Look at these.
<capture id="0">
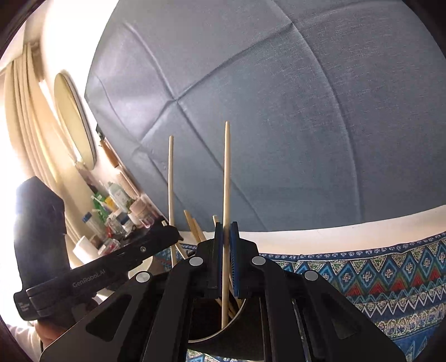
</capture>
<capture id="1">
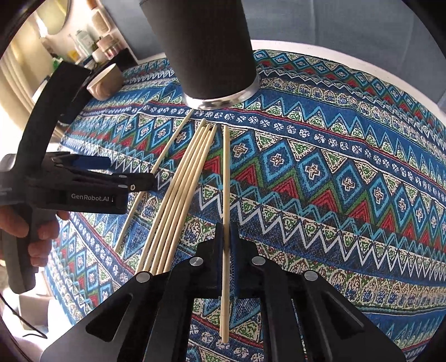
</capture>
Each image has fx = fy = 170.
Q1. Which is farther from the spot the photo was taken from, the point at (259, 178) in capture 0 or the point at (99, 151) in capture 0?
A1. point at (99, 151) in capture 0

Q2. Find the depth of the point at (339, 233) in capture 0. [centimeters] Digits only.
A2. 23.9

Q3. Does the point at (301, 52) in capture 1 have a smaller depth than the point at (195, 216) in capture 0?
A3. yes

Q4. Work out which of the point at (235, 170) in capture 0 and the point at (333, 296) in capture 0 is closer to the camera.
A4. point at (333, 296) in capture 0

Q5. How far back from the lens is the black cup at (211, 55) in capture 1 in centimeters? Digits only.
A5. 13.9

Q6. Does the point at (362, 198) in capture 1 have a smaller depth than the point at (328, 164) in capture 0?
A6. yes

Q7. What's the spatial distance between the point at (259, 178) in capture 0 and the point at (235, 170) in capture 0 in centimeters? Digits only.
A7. 4.1

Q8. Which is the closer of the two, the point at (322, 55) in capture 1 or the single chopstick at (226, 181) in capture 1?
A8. single chopstick at (226, 181) in capture 1

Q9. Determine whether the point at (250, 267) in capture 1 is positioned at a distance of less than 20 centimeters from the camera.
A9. yes

